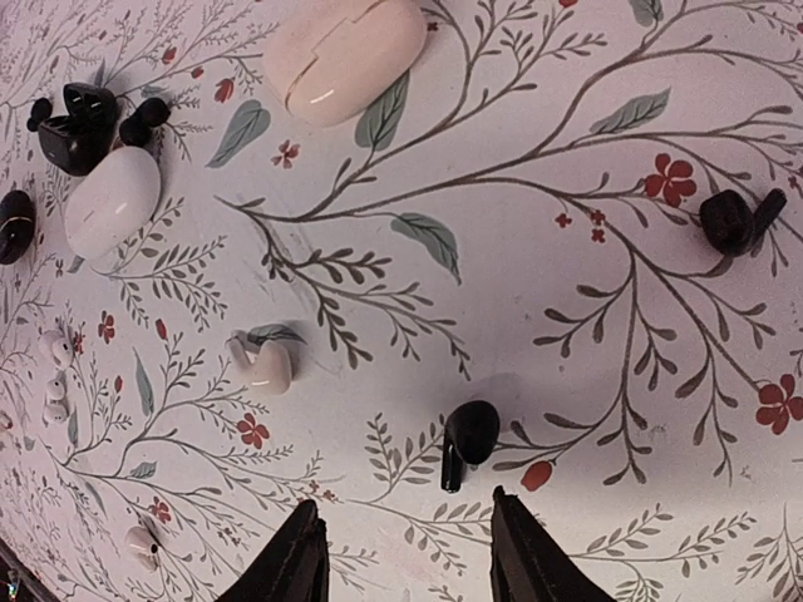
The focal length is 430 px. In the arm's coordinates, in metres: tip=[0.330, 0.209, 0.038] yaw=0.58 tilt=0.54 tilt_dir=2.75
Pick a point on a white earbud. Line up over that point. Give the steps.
White earbud: at (269, 375)
Where the gripper would land: (440, 472)
Error right in the image ≈ -0.054 m
Error up in the image ≈ 0.029 m
Image right, in the arm's axes = (cos(yaw), sin(yaw)) = (cos(0.58), sin(0.58)) = (0.836, 0.548)
Image up, in the arm's axes = (-sin(yaw), cos(yaw)) = (-0.548, 0.836)
Move = error right × image right + error up × image up = -0.054 × (0.836, 0.548) + 0.029 × (-0.548, 0.836) = (-0.061, -0.005) m
New position = tip + move = (0.330, 0.209) + (-0.061, -0.005) = (0.269, 0.204) m
Length of the move = √((-0.061)² + (-0.005)²) = 0.061 m
Lined up before moving (within 0.02 m)? 0.061 ≥ 0.02, so no
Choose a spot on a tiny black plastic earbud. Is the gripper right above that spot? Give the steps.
Tiny black plastic earbud: at (734, 228)
Where the gripper would land: (440, 472)
Error right in the image ≈ 0.083 m
Error up in the image ≈ 0.069 m
Image right, in the arm's axes = (cos(yaw), sin(yaw)) = (cos(0.58), sin(0.58)) = (0.836, 0.548)
Image up, in the arm's axes = (-sin(yaw), cos(yaw)) = (-0.548, 0.836)
Move = error right × image right + error up × image up = 0.083 × (0.836, 0.548) + 0.069 × (-0.548, 0.836) = (0.032, 0.103) m
New position = tip + move = (0.330, 0.209) + (0.032, 0.103) = (0.362, 0.312) m
Length of the move = √(0.032² + 0.103²) = 0.108 m
Lined up (within 0.02 m)? 0.108 ≥ 0.02, so no
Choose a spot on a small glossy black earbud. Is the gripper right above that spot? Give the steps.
Small glossy black earbud: at (152, 113)
Where the gripper would land: (440, 472)
Error right in the image ≈ -0.125 m
Error up in the image ≈ 0.138 m
Image right, in the arm's axes = (cos(yaw), sin(yaw)) = (cos(0.58), sin(0.58)) = (0.836, 0.548)
Image up, in the arm's axes = (-sin(yaw), cos(yaw)) = (-0.548, 0.836)
Move = error right × image right + error up × image up = -0.125 × (0.836, 0.548) + 0.138 × (-0.548, 0.836) = (-0.180, 0.047) m
New position = tip + move = (0.330, 0.209) + (-0.180, 0.047) = (0.150, 0.256) m
Length of the move = √((-0.180)² + 0.047²) = 0.186 m
Lined up (within 0.02 m)? 0.186 ≥ 0.02, so no
